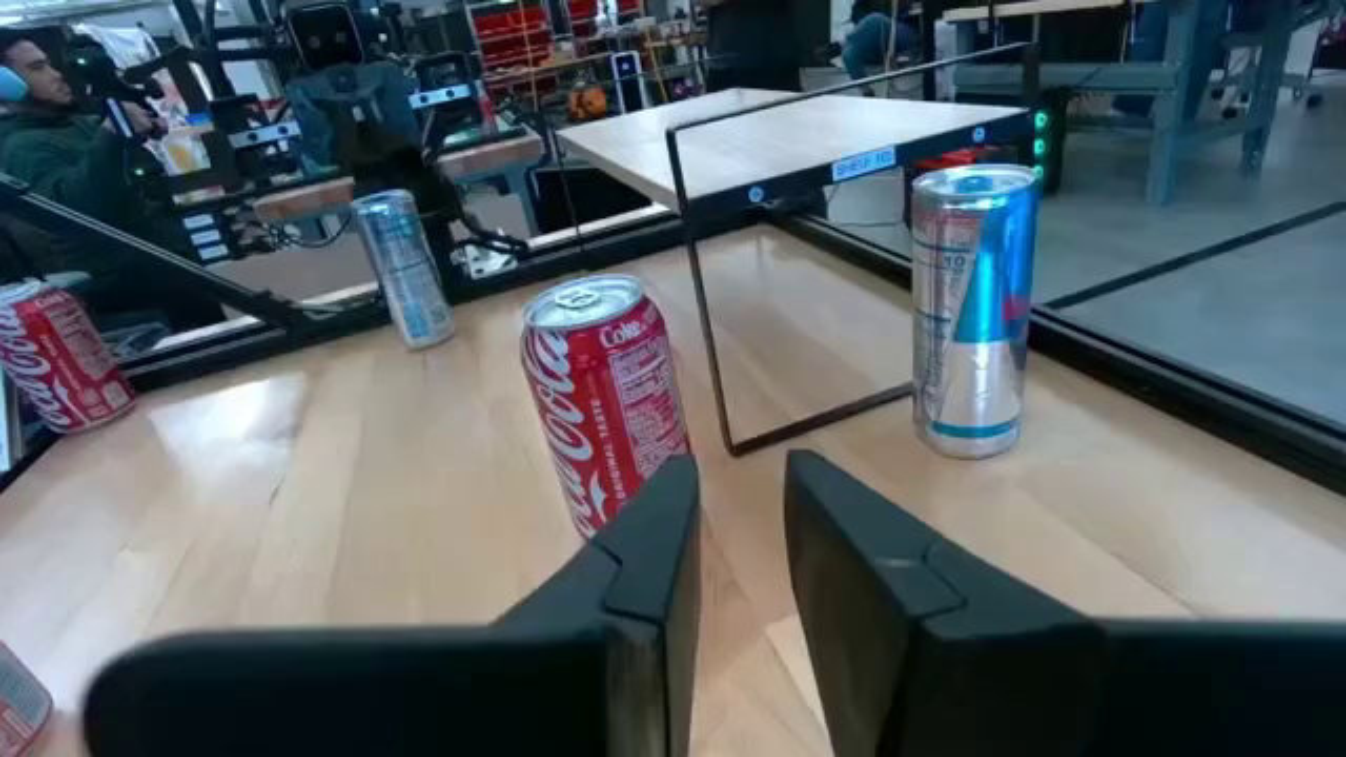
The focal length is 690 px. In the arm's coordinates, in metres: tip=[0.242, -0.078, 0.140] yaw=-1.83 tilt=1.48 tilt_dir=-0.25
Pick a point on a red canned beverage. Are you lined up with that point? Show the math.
Red canned beverage: pixel (596, 335)
Going straight down, the gripper lands: below the image
Offset right in the image ≈ -0.047 m
Offset up in the image ≈ 0.161 m
Image right, in the arm's axes = (cos(yaw), sin(yaw)) = (cos(-1.83), sin(-1.83)) = (-0.256, -0.967)
Image up, in the arm's axes = (-sin(yaw), cos(yaw)) = (0.967, -0.256)
Move = offset right × image right + offset up × image up = -0.047 × (-0.256, -0.967) + 0.161 × (0.967, -0.256) = (0.168, 0.004) m
New position = tip + move = (0.242, -0.078) + (0.168, 0.004) = (0.410, -0.074) m
Length of the move = √(0.168² + 0.004²) = 0.168 m
Lined up (within 0.02 m)? 0.168 ≥ 0.02, so no
